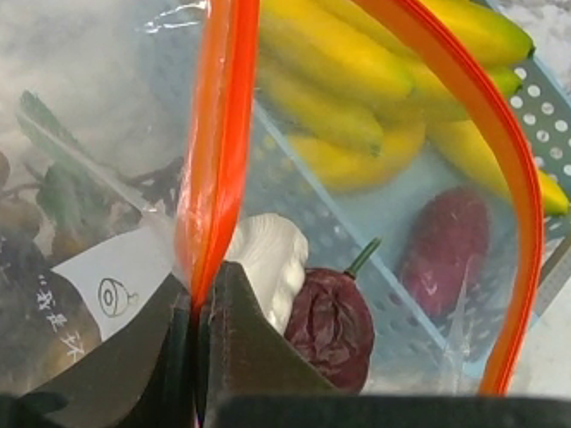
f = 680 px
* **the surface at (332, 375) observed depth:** 25 cm
